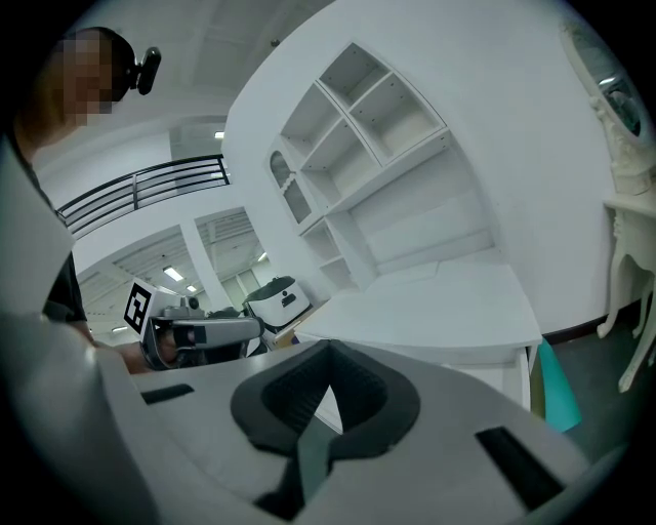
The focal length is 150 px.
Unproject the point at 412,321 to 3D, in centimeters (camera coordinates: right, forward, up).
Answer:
(27.3, 45.1, -19.4)

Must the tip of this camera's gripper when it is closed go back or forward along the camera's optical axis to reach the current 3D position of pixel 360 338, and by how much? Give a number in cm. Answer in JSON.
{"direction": "forward", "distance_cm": 40.0}

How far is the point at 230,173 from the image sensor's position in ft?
7.23

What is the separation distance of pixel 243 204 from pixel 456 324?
2.77 meters

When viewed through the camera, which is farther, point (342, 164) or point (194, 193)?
point (194, 193)

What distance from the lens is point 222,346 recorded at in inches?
5.62

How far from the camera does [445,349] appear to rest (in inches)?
11.58

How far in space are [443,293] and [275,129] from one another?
177.8cm

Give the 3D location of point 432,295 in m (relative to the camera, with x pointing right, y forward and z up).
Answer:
(0.389, 0.514, -0.127)

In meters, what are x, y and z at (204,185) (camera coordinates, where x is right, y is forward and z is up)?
(-2.128, 2.071, 1.321)

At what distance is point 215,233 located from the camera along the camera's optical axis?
2.57 metres

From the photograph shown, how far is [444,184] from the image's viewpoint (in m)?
0.60

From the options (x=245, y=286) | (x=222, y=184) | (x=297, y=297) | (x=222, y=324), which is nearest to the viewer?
(x=222, y=324)

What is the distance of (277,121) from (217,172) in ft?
6.41

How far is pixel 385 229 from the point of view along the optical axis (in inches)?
35.83

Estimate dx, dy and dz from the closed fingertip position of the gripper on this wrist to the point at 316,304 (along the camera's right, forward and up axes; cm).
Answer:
(-13.8, 165.7, -43.6)

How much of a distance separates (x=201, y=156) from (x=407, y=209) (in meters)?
3.62

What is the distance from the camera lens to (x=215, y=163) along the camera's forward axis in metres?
2.24

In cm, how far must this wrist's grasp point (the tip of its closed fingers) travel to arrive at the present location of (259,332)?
10.0

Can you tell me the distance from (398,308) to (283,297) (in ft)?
3.77

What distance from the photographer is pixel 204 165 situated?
2.10 metres

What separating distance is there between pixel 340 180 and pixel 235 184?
85.27 inches

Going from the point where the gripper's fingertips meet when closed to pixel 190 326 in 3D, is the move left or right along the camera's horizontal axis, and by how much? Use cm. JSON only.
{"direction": "left", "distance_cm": 14.6}

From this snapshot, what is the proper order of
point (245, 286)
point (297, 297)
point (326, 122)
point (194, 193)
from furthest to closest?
point (245, 286), point (194, 193), point (297, 297), point (326, 122)

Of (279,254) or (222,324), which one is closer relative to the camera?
(222,324)

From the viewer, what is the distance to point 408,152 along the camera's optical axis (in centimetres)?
46.8

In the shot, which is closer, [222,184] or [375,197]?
[375,197]
